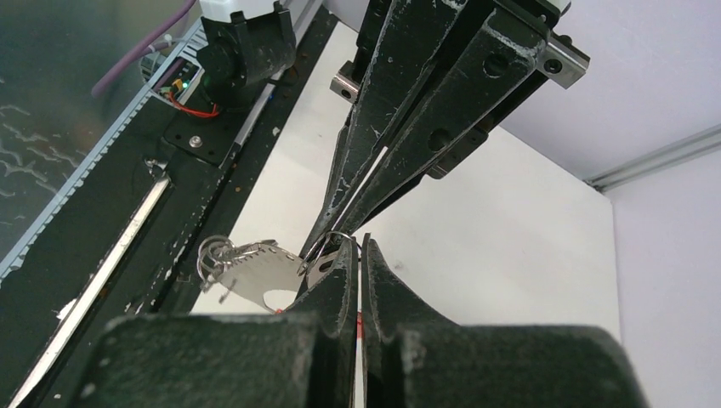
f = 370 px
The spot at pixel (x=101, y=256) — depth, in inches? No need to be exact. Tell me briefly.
That's 14 inches.
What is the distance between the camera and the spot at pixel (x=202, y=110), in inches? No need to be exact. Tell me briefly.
Roughly 18 inches.
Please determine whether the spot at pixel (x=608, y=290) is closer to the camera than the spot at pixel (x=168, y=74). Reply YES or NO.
NO
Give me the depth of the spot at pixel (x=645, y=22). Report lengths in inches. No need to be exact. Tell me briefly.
I'd estimate 22 inches.
